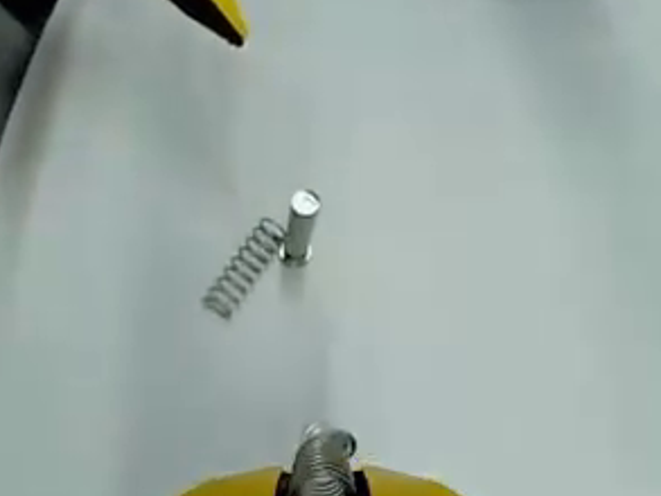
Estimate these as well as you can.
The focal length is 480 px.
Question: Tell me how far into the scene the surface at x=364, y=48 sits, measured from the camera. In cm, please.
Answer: 30.0 cm

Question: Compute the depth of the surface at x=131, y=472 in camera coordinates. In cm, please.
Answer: 18.7 cm

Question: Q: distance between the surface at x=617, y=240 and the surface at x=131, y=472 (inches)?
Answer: 12.3 in

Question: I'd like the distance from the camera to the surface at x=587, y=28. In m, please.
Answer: 0.363 m

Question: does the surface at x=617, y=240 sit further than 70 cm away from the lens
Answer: no

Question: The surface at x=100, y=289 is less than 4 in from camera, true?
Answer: no

